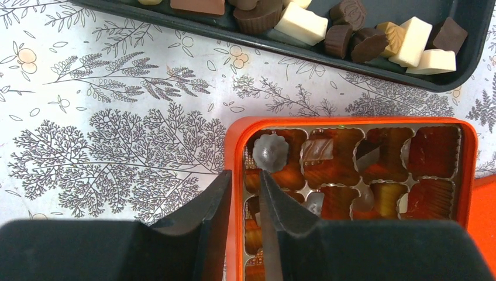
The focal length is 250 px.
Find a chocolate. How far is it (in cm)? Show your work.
Position in the image: (347, 13)
Edge pixels: (330, 15), (365, 15)
Size in the image = 365 - 330 = 35 px
True size: about 2.8 cm
Depth = focal length * true size / size in the image = 250 * 2.8 / 35 = 20.0 cm
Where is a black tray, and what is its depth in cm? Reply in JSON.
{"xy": [202, 26], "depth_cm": 16.6}
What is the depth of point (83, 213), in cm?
18.8
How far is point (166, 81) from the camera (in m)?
0.187
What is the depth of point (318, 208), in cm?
20.4
